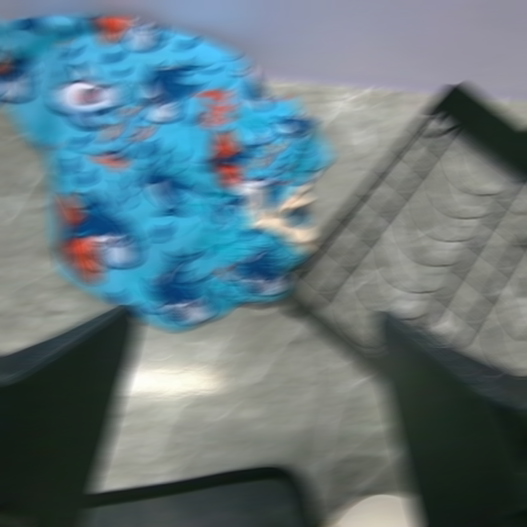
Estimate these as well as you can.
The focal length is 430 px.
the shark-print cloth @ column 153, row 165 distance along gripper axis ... 0.23 m
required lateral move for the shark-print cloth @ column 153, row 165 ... Left
